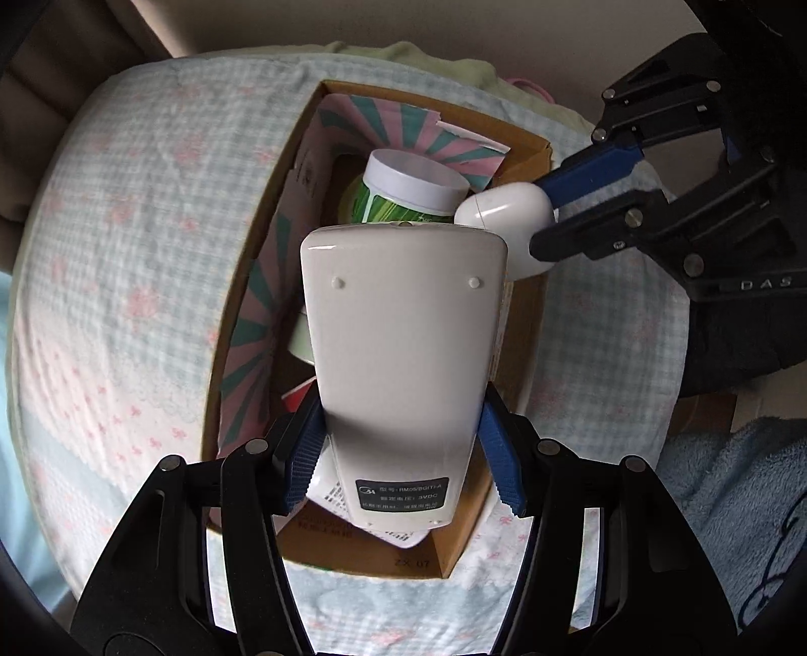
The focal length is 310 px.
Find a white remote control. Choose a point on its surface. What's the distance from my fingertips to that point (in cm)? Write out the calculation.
Where the fingertips would meet: at (403, 392), depth ≈ 13.1 cm
White remote control: at (403, 353), depth ≈ 8.8 cm
Forward = object depth - fingertip depth = 8.8 - 13.1 = -4.3 cm
Right of the fingertips ≈ 0.0 cm
Down from the fingertips ≈ -2.3 cm
Straight-line distance = sqrt(forward^2 + right^2 + down^2) = sqrt((-4.3)^2 + 0.0^2 + (-2.3)^2) = 4.9 cm
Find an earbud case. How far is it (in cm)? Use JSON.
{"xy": [505, 216], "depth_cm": 10.7}
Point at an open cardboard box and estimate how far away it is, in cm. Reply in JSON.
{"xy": [242, 313], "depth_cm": 16.1}
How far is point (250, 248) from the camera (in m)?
0.154
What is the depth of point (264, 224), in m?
0.158
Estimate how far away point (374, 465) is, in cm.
10.8
